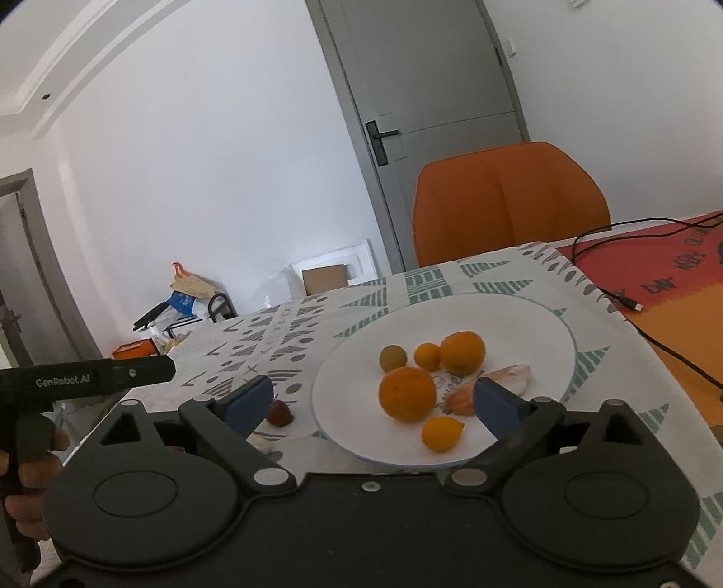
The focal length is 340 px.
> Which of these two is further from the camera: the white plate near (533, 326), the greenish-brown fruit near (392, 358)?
The greenish-brown fruit is more distant.
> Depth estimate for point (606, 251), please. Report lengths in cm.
That's 41.5 cm.
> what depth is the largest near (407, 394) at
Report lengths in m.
Roughly 0.233 m from the viewpoint.
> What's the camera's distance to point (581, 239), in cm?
47.9 cm, roughly.
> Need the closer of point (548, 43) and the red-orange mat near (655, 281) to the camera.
The red-orange mat near (655, 281) sits closer.
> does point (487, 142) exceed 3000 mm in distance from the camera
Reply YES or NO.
NO
